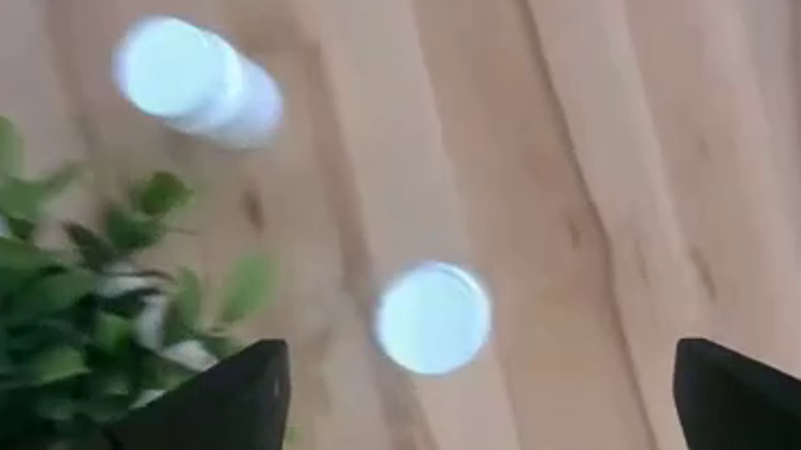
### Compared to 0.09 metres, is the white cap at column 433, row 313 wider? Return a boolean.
False

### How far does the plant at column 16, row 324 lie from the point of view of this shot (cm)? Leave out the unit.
20.7

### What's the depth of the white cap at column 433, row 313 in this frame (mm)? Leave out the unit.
240

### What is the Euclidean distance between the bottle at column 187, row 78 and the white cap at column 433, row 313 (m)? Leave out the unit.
0.122

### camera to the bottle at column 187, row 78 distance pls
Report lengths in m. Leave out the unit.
0.249

